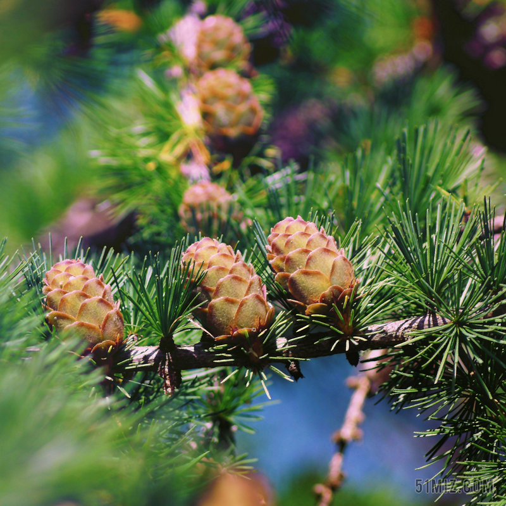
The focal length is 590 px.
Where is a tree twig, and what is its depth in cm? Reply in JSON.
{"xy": [283, 347], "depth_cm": 13.2}
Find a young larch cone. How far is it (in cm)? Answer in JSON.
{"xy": [229, 294], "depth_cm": 13.0}
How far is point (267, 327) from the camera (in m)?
0.132
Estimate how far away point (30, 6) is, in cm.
18.2
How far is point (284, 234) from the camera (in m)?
0.133
